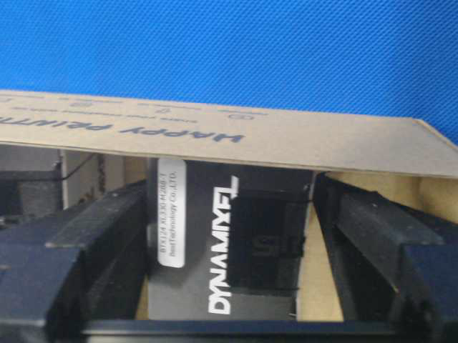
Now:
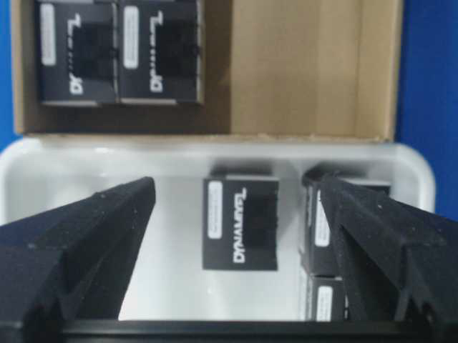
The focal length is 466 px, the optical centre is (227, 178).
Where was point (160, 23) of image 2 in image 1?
out of view
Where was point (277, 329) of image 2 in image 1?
on the gripper
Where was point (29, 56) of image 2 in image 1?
out of view
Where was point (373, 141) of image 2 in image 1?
out of view
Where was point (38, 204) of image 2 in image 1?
out of view
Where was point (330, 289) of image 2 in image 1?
out of view
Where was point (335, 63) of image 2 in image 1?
out of view
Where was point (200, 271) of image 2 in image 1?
out of view
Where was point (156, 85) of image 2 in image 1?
out of view
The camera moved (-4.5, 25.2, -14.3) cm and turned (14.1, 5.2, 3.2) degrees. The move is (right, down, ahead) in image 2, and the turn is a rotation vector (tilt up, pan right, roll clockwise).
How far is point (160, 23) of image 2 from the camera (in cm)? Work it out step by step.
In image 1: out of view, so can't triangulate
Estimated depth ≈ 28.0 cm
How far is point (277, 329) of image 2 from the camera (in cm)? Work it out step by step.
In image 1: it moves with the camera, so can't triangulate
Estimated depth ≈ 7.5 cm
